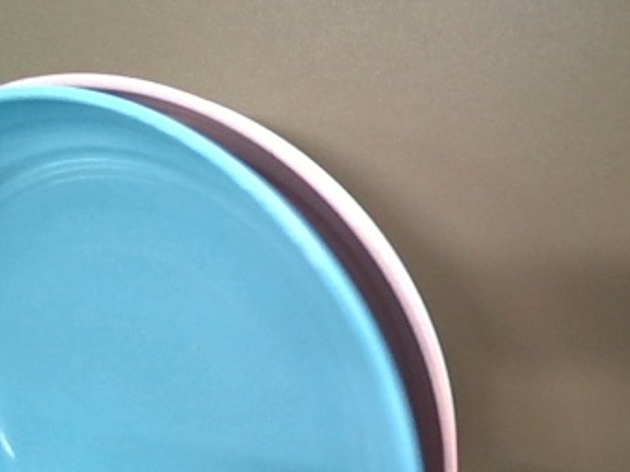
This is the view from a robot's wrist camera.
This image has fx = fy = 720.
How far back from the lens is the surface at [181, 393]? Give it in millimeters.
211 millimeters
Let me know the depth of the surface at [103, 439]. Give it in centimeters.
22.2 centimeters
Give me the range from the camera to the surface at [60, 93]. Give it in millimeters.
183 millimeters
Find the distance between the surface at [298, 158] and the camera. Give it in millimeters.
184 millimeters
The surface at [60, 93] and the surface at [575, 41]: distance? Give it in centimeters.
13.2 centimeters
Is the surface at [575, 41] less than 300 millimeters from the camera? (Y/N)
Y
